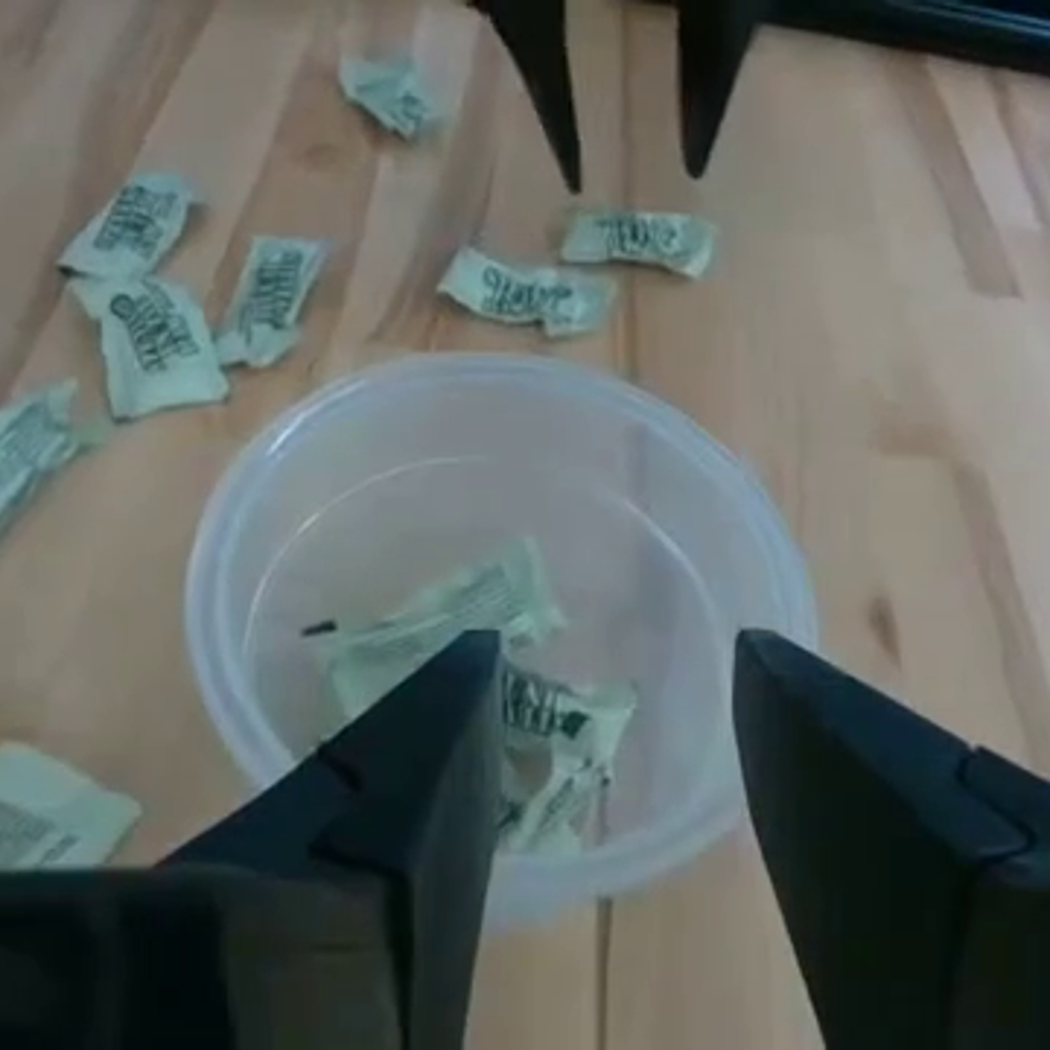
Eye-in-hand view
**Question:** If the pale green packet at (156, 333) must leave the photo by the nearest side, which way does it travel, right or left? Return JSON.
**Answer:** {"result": "left"}

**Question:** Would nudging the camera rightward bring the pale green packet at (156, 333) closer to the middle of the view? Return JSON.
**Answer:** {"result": "no"}

